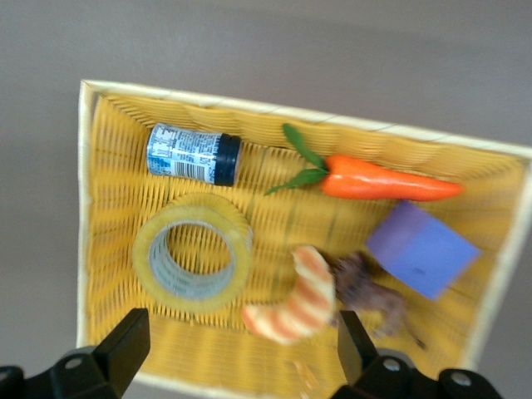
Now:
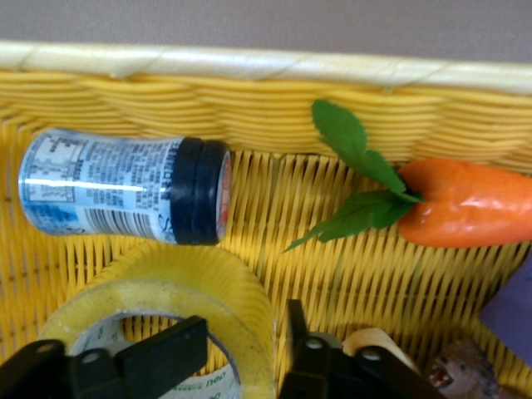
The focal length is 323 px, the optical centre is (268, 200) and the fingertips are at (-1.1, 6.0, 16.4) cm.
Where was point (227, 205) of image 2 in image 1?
[238, 169]
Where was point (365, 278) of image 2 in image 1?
[307, 217]
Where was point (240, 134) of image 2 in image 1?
[248, 134]
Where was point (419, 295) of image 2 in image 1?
[337, 230]
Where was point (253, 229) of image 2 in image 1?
[249, 185]
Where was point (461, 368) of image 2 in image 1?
[351, 265]
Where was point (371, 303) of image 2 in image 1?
[309, 233]
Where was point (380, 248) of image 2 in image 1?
[316, 201]
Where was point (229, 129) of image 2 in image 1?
[243, 131]
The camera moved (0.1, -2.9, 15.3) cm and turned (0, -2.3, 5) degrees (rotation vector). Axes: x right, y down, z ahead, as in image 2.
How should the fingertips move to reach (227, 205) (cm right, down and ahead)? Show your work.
In image 1: (238, 169)
Lens distortion: small
Without the rotation = (238, 169) rotated by (0, 2.3, -5) degrees = (248, 171)
Shift in y = 171 − 205 = -34 px
Pixels from centre = 171 − 200 = -29 px
Depth = (focal length × move down − pixels from centre × move ahead) ÷ shift = (323 × (-2.9) − (-29) × 15.3) ÷ (-34) = (-936.7 − (-443.7)) ÷ (-34) = -493 ÷ (-34) = 14.5 cm
Right of the camera = (x − centre x) × depth ÷ focal length = (227 − 268) × 14.5 ÷ 323 = -1.8 cm
Down from the camera = (y − centre y) × depth ÷ focal length = (205 − 200) × 14.5 ÷ 323 = 0.2 cm
From the fingertips = (right, down, depth) − fingertips = (-1.8, 0.2, 14.5) − (-1.1, 6.0, 16.4) = (-0.7, -5.8, -1.9) cm
If I closed now, would that point be between the fingertips? no
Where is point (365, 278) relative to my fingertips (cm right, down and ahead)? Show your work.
In image 1: (307, 217)
Lens distortion: small
Without the rotation = (307, 217) rotated by (0, 2.3, -5) degrees = (322, 213)
Shift in y = 213 − 278 = -65 px
Pixels from centre = 213 − 200 = 13 px
Depth = (focal length × move down − pixels from centre × move ahead) ÷ shift = (323 × (-2.9) − 13 × 15.3) ÷ (-65) = (-936.7 − 198.9) ÷ (-65) = -1135.6 ÷ (-65) = 17.5 cm
Right of the camera = (x − centre x) × depth ÷ focal length = (365 − 268) × 17.5 ÷ 323 = 5.3 cm
Down from the camera = (y − centre y) × depth ÷ focal length = (278 − 200) × 17.5 ÷ 323 = 4.2 cm
From the fingertips = (right, down, depth) − fingertips = (5.3, 4.2, 17.5) − (-1.1, 6.0, 16.4) = (6.4, -1.8, 1.1) cm
If I closed now, would that point be between the fingertips? no
